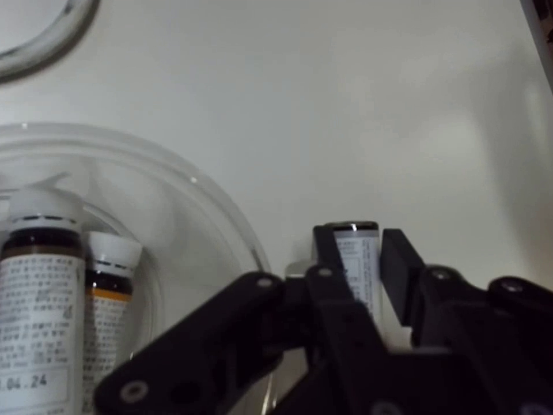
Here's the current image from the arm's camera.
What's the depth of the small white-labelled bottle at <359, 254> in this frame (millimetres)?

The small white-labelled bottle at <359, 254> sits about 176 mm away.

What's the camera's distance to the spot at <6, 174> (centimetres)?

16.5 cm or so.

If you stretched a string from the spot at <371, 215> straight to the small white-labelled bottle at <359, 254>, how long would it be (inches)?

2.8 in or so.

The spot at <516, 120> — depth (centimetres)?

Roughly 30.7 cm.

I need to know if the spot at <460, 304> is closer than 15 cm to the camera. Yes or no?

Yes

